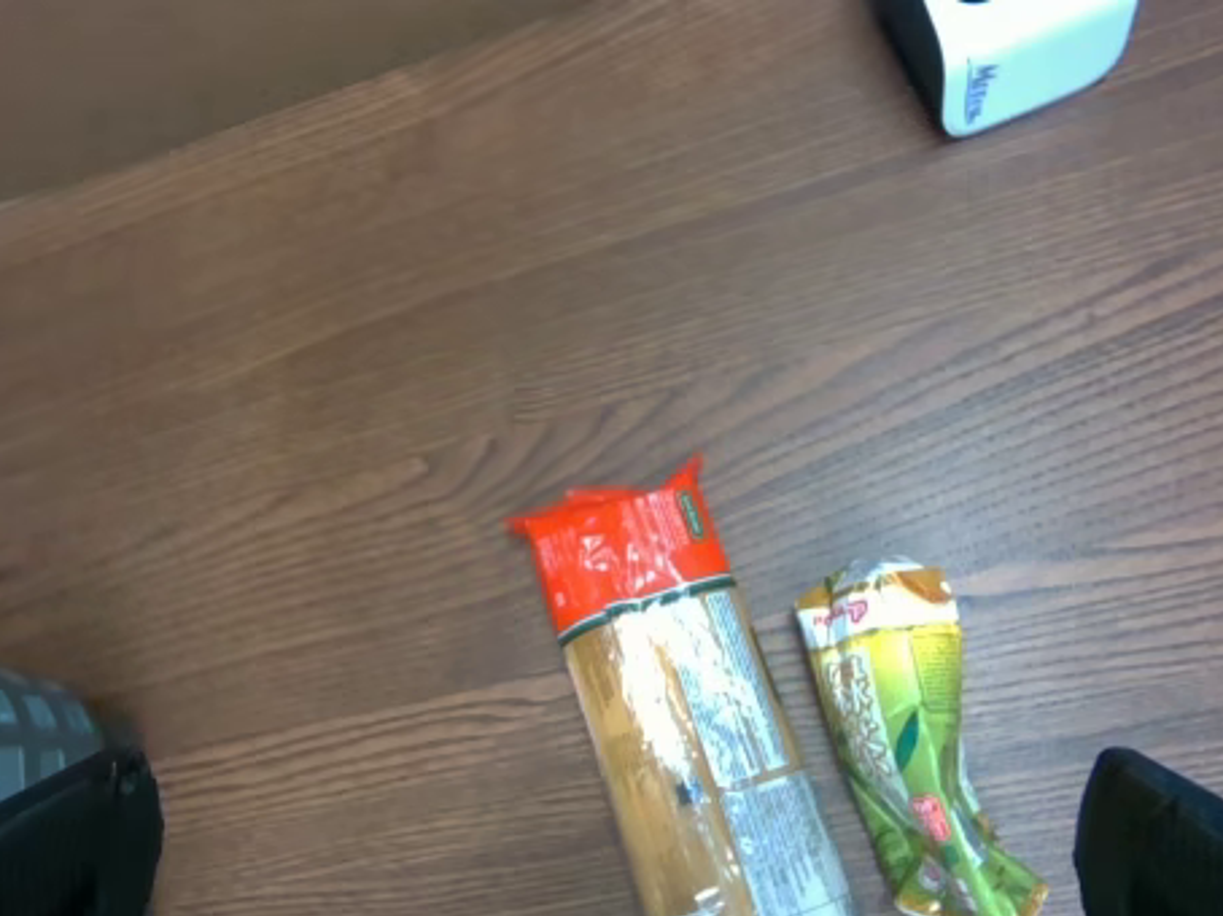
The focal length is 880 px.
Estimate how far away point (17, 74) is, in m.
0.539
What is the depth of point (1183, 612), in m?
0.356
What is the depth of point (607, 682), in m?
0.367
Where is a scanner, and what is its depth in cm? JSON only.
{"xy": [1006, 49], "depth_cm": 39.1}
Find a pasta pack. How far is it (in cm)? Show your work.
Location: (680, 728)
Endpoints: (600, 770), (782, 709)
Apparent size = sqrt((782 - 600)^2 + (770 - 709)^2) = 192 px
Actual size ≈ 7.9 cm
Depth = focal length * actual size / apparent size = 880 * 7.9 / 192 = 36.2 cm
